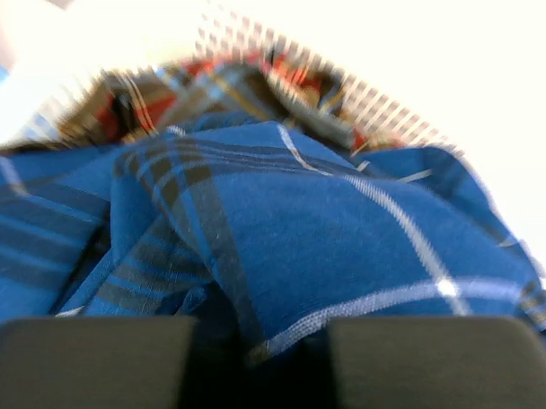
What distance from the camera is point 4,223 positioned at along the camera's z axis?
0.479ft

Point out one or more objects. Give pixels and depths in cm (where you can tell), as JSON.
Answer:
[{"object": "red plaid shirt", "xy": [162, 95]}, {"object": "container", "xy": [377, 104], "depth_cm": 28.2}]

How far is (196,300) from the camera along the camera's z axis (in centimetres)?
9.0

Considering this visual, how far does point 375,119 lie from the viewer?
0.291 metres

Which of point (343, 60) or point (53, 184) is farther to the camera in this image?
point (343, 60)

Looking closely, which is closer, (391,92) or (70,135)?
(70,135)

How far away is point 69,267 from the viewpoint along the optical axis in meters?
0.133

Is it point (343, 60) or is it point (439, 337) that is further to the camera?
point (343, 60)

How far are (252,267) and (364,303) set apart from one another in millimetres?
24

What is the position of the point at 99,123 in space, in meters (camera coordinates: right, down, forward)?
(-0.095, -0.045, 0.193)

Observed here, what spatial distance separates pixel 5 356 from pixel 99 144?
0.185m

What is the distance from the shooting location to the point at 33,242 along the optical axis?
0.460ft

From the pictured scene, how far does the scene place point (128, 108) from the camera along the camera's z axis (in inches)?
7.65

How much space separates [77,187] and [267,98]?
0.107 meters

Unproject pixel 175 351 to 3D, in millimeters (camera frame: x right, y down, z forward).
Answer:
(-10, 15, 35)

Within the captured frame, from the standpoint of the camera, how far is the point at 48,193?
16.3 cm

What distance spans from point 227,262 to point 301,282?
1.7 centimetres

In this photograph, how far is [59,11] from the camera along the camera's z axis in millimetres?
301
